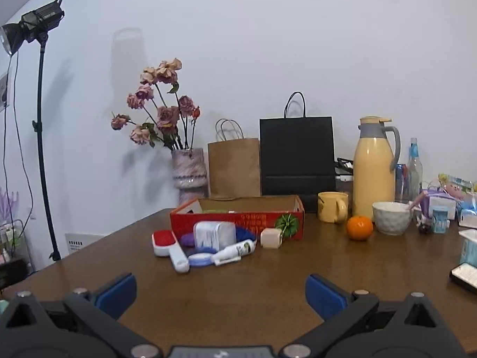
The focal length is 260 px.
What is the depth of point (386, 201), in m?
0.648
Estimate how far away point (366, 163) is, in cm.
65.3
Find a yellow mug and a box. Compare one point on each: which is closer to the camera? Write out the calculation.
Yellow mug: pixel (332, 205), depth ≈ 70.2 cm
Box: pixel (255, 219), depth ≈ 60.5 cm
Comparison: 60.5 < 70.2
Closer: box
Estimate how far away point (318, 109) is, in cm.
86.6
